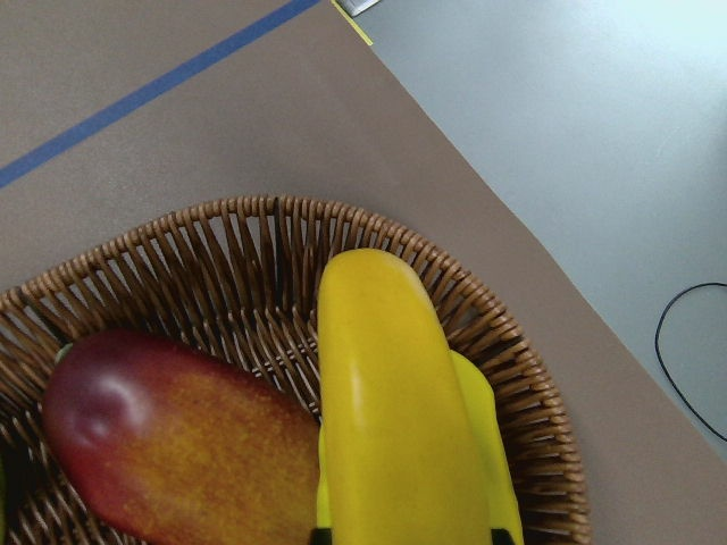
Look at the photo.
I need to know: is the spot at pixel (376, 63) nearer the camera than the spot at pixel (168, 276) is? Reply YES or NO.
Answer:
NO.
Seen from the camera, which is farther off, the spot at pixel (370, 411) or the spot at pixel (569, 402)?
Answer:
The more distant is the spot at pixel (569, 402).
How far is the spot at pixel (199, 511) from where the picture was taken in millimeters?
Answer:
Looks like 166 millimetres.
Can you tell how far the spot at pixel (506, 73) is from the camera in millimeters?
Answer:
Approximately 1151 millimetres.
